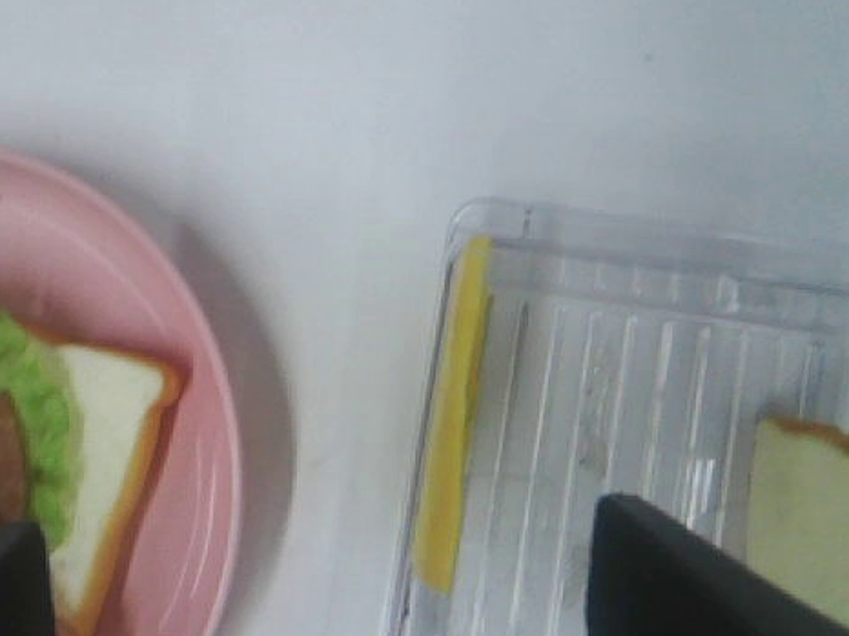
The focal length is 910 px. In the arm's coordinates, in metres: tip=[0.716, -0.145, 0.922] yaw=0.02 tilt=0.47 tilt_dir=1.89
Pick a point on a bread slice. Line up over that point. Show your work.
Bread slice: pixel (818, 478)
Going straight down, the gripper lands at: (371, 478)
Error right in the image ≈ 0.118 m
Error up in the image ≈ 0.005 m
Image right, in the arm's axes = (cos(yaw), sin(yaw)) = (cos(0.02), sin(0.02)) = (1.000, 0.020)
Image up, in the arm's axes = (-sin(yaw), cos(yaw)) = (-0.020, 1.000)
Move = error right × image right + error up × image up = 0.118 × (1.000, 0.020) + 0.005 × (-0.020, 1.000) = (0.118, 0.007) m
New position = tip + move = (0.716, -0.145) + (0.118, 0.007) = (0.834, -0.138) m
Distance to move = √(0.118² + 0.007²) = 0.118 m
Lined up before the move (within 0.02 m)? 0.118 ≥ 0.02, so no
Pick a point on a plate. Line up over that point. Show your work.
Plate: pixel (0, 223)
Going straight down, the gripper lands at: (371, 478)
Error right in the image ≈ -0.122 m
Error up in the image ≈ 0.083 m
Image right, in the arm's axes = (cos(yaw), sin(yaw)) = (cos(0.02), sin(0.02)) = (1.000, 0.020)
Image up, in the arm's axes = (-sin(yaw), cos(yaw)) = (-0.020, 1.000)
Move = error right × image right + error up × image up = -0.122 × (1.000, 0.020) + 0.083 × (-0.020, 1.000) = (-0.124, 0.081) m
New position = tip + move = (0.716, -0.145) + (-0.124, 0.081) = (0.592, -0.064) m
Distance to move = √((-0.124)² + 0.081²) = 0.148 m
Lined up before the move (within 0.02 m)? 0.148 ≥ 0.02, so no
